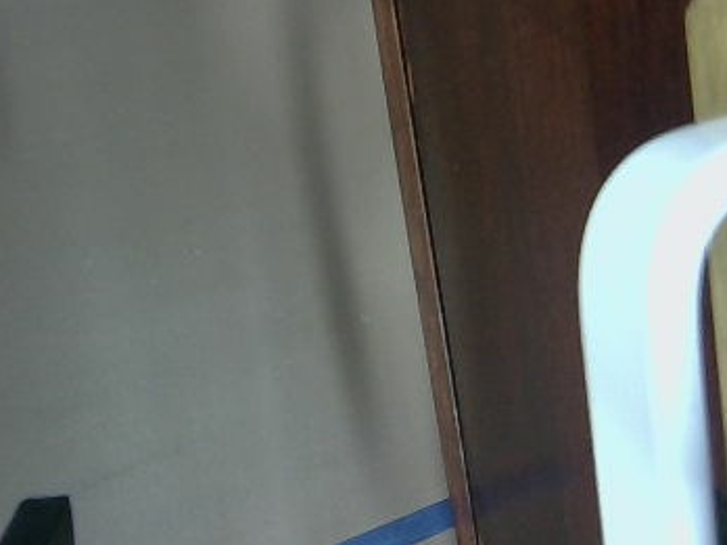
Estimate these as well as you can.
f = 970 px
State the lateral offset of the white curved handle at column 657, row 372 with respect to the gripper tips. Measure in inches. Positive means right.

+1.5

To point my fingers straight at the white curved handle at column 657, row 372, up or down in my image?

up

